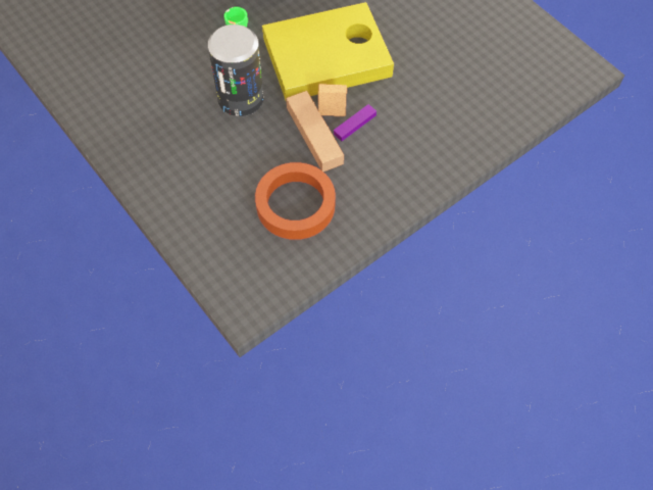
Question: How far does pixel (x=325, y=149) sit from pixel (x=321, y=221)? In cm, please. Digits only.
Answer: 11.3

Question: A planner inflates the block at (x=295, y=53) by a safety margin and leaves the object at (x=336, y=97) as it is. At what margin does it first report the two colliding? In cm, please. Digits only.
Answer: 2.4

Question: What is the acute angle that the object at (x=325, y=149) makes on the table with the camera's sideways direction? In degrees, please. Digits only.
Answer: 65

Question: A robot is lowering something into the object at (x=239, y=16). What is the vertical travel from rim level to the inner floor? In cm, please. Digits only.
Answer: 1.4

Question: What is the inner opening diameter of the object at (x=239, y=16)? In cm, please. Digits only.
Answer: 2.9

